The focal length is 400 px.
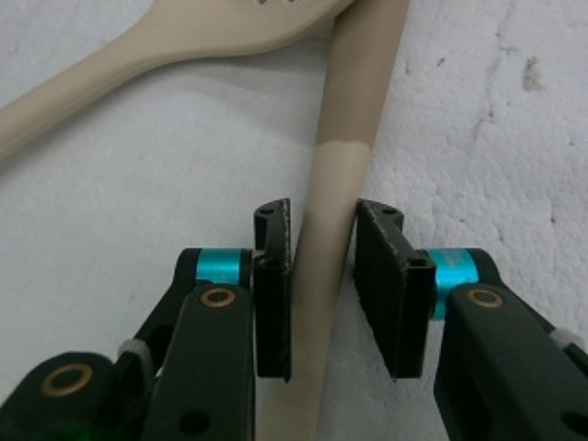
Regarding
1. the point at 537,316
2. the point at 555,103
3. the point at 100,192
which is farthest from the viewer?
the point at 100,192

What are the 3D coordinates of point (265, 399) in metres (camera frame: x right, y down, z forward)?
(-0.006, 0.040, 0.088)

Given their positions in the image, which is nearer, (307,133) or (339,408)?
(339,408)

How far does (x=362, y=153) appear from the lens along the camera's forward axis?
0.096m

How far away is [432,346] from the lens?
8.6cm

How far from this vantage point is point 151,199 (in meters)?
0.128

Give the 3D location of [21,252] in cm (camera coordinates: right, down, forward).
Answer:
(-9.3, 1.1, 13.3)

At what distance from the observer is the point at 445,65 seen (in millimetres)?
119

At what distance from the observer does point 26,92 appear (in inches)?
5.86

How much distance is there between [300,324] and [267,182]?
0.048 m

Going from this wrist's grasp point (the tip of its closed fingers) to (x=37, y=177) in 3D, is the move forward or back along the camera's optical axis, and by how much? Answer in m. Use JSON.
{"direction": "forward", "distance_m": 0.027}

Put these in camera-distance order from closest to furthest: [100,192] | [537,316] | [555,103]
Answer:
[537,316] < [555,103] < [100,192]

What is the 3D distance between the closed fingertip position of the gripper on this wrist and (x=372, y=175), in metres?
0.025

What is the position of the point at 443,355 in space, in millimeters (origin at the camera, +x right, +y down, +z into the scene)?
(26, 23, 70)

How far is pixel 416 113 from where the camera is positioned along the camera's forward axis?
0.117 metres

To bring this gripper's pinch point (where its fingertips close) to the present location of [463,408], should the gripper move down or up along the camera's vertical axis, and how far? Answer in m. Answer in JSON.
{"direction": "down", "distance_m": 0.024}

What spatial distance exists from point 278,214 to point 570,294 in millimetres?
73

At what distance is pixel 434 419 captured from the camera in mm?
96

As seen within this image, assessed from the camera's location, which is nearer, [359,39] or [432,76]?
[359,39]

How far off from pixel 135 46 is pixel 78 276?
0.264ft

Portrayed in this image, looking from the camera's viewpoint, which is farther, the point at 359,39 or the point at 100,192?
the point at 100,192

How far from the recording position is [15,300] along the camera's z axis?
0.128 meters

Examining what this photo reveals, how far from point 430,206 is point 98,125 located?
0.114m

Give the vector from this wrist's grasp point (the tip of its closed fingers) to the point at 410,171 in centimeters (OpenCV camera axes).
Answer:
(2.6, -2.0, 0.0)

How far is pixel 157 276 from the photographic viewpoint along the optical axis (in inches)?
4.75

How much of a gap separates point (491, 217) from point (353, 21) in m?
0.062

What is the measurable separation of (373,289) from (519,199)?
51 mm
